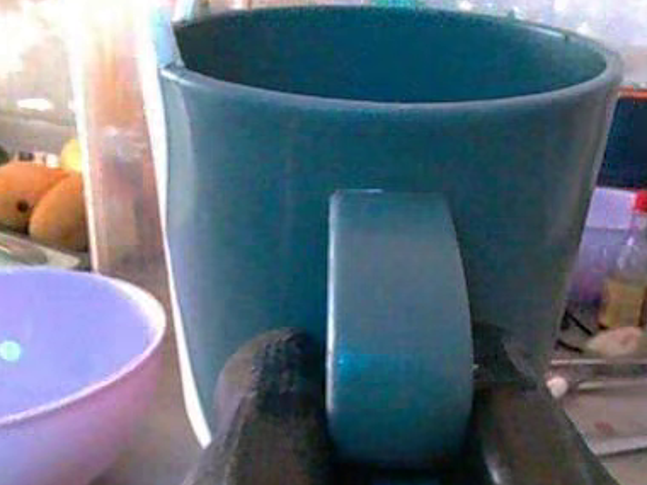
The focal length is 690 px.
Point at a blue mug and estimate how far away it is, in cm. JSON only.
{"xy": [380, 169], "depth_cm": 8.8}
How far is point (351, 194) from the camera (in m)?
0.089
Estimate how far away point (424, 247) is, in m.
0.080
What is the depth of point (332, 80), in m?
0.160
